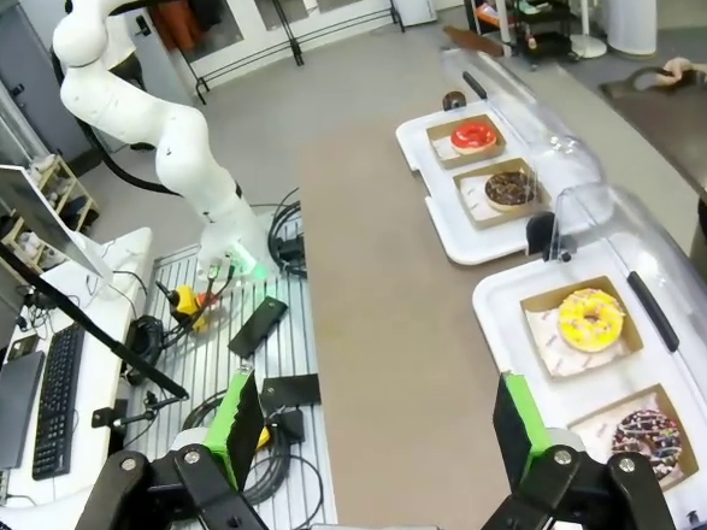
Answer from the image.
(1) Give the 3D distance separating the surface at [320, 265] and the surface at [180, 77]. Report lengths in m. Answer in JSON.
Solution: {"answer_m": 4.02}
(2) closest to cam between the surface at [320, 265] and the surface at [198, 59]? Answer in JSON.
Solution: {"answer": "surface at [320, 265]"}
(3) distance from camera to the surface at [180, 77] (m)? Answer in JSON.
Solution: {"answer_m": 3.90}
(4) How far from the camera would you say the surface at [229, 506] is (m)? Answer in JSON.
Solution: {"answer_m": 0.08}
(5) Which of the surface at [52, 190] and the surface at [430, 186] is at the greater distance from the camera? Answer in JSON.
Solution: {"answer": "surface at [52, 190]"}
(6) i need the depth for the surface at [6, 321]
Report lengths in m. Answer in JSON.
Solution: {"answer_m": 2.12}
